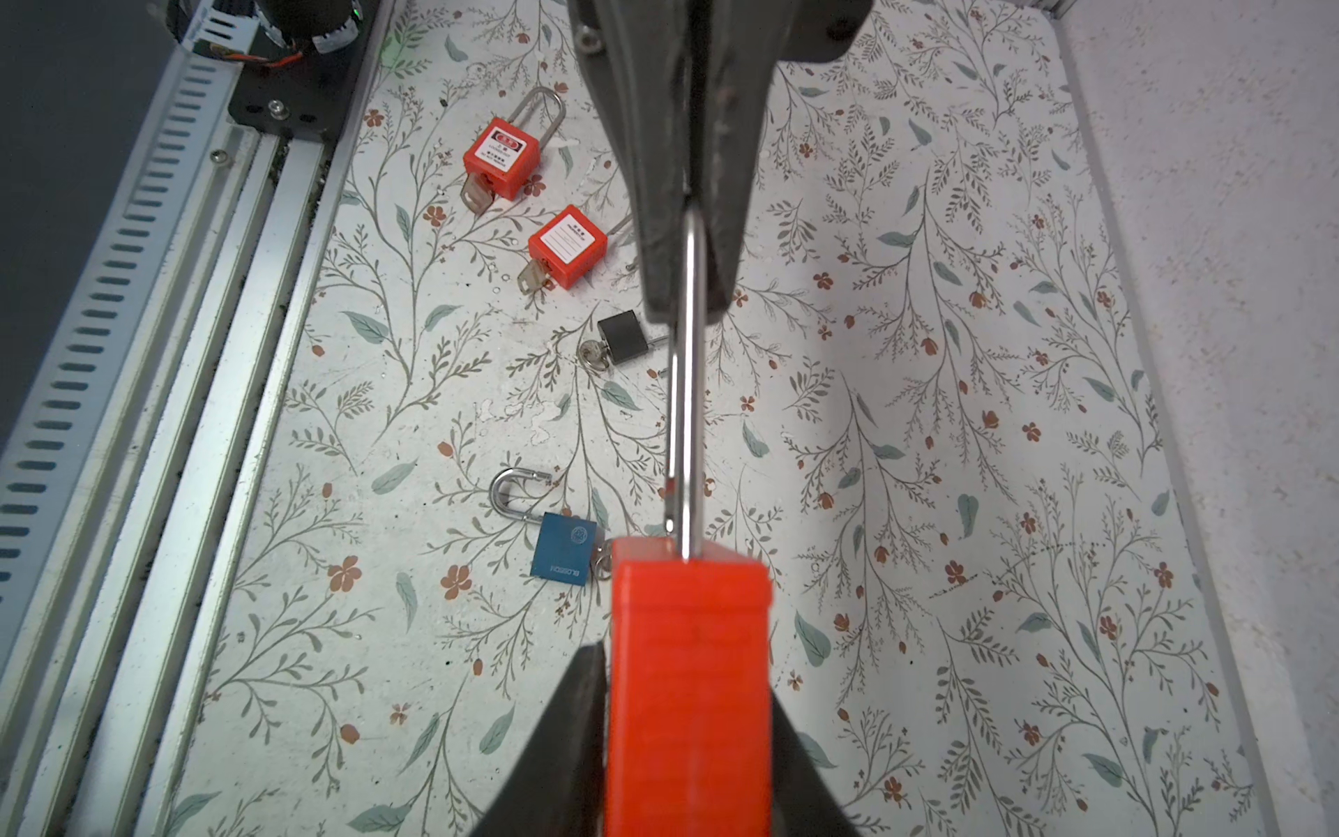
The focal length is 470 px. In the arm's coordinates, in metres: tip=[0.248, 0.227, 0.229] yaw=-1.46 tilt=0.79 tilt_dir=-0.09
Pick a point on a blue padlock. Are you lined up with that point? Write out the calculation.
Blue padlock: at (569, 536)
Spot straight below the gripper: (660, 672)
Gap right in the image ≈ -0.017 m
Gap up in the image ≈ 0.033 m
Image right, in the arm's axes = (cos(yaw), sin(yaw)) = (cos(-1.46), sin(-1.46)) = (0.111, -0.994)
Image up, in the arm's axes = (-sin(yaw), cos(yaw)) = (0.994, 0.111)
Move = gap right × image right + gap up × image up = -0.017 × (0.111, -0.994) + 0.033 × (0.994, 0.111) = (0.031, 0.021) m
New position = tip + move = (0.248, 0.227) + (0.031, 0.021) = (0.279, 0.248) m
Length of the move = √(0.031² + 0.021²) = 0.037 m
Lined up (within 0.02 m)? 0.037 ≥ 0.02, so no
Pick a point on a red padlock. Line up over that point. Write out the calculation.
Red padlock: at (504, 152)
Spot straight below the gripper: (660, 672)
Gap right in the image ≈ -0.079 m
Gap up in the image ≈ 0.295 m
Image right, in the arm's axes = (cos(yaw), sin(yaw)) = (cos(-1.46), sin(-1.46)) = (0.111, -0.994)
Image up, in the arm's axes = (-sin(yaw), cos(yaw)) = (0.994, 0.111)
Move = gap right × image right + gap up × image up = -0.079 × (0.111, -0.994) + 0.295 × (0.994, 0.111) = (0.284, 0.111) m
New position = tip + move = (0.248, 0.227) + (0.284, 0.111) = (0.532, 0.338) m
Length of the move = √(0.284² + 0.111²) = 0.305 m
Lined up to begin with (within 0.02 m)? 0.305 ≥ 0.02, so no
